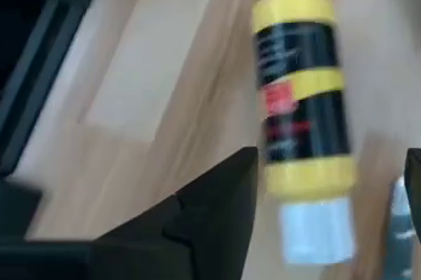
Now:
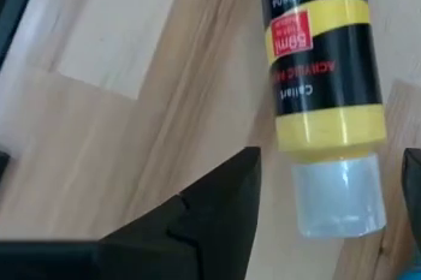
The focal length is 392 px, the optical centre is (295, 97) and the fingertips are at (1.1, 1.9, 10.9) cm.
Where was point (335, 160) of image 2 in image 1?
[314, 201]
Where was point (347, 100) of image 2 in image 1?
[323, 151]
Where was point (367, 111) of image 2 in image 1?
[339, 160]
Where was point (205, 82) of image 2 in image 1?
[208, 131]
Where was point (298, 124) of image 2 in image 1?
[283, 171]
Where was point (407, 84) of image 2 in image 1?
[378, 135]
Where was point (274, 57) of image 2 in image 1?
[265, 115]
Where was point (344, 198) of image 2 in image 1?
[321, 233]
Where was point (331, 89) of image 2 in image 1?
[310, 143]
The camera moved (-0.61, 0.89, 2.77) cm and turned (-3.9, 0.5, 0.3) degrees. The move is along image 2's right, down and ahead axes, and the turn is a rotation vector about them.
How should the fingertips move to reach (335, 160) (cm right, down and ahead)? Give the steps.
In image 1: (314, 201)
Lens distortion: small
Without the rotation = (314, 201) rotated by (3.9, -0.5, -0.3) degrees = (311, 173)
Parallax in x = 311 − 335 = -24 px
Pixels from centre = 311 − 295 = 16 px
Depth = (focal length × move right − pixels from centre × move ahead) ÷ parallax = (392 × (-0.61) − 16 × 2.77) ÷ (-24) = (-239.12 − 44.32) ÷ (-24) = -283.44 ÷ (-24) = 11.8 cm
Right of the camera = (x − centre x) × depth ÷ focal length = (335 − 295) × 11.8 ÷ 392 = 1.2 cm
Down from the camera = (y − centre y) × depth ÷ focal length = (160 − 97) × 11.8 ÷ 392 = 1.9 cm
From the fingertips = (right, down, depth) − fingertips = (1.2, 1.9, 11.8) − (1.1, 1.9, 10.9) = (0.1, 0.0, 0.9) cm
Would closing now pinch that exact spot? maybe
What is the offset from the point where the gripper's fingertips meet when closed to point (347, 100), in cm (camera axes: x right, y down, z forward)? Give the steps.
In image 1: (323, 151)
Lens distortion: small
Without the rotation = (323, 151) rotated by (3.9, -0.5, -0.3) degrees = (320, 124)
Parallax in x = 320 − 347 = -27 px
Pixels from centre = 320 − 295 = 25 px
Depth = (focal length × move right − pixels from centre × move ahead) ÷ parallax = (392 × (-0.61) − 25 × 2.77) ÷ (-27) = (-239.12 − 69.25) ÷ (-27) = -308.37 ÷ (-27) = 11.4 cm
Right of the camera = (x − centre x) × depth ÷ focal length = (347 − 295) × 11.4 ÷ 392 = 1.5 cm
Down from the camera = (y − centre y) × depth ÷ focal length = (100 − 97) × 11.4 ÷ 392 = 0.1 cm
From the fingertips = (right, down, depth) − fingertips = (1.5, 0.1, 11.4) − (1.1, 1.9, 10.9) = (0.4, -1.8, 0.5) cm
Would closing now pinch that exact spot? maybe
